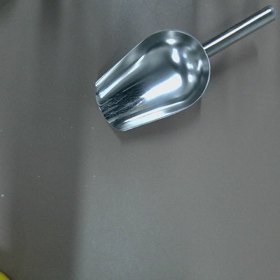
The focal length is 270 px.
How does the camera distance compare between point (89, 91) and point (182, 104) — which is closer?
point (182, 104)

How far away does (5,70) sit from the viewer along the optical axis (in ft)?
1.16

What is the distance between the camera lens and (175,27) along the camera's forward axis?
1.179 ft

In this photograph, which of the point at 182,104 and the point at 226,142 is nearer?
the point at 182,104

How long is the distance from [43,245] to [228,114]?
0.988 feet

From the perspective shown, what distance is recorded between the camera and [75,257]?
36.1cm

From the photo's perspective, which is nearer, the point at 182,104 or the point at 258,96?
the point at 182,104

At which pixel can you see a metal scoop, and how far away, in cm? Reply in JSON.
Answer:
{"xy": [155, 79], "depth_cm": 32.9}

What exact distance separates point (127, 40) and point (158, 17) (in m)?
0.05

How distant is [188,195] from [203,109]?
4.66 inches

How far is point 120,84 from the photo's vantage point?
337 millimetres

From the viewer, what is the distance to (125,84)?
33.5cm

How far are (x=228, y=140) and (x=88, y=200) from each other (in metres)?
0.21

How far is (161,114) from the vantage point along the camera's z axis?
34.0cm

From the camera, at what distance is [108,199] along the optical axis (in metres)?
0.36

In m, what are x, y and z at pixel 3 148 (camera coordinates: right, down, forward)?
(-0.174, 0.010, 0.356)

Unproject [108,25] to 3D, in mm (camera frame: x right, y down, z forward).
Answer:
(-42, -151, 357)

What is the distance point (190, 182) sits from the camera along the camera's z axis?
0.36m
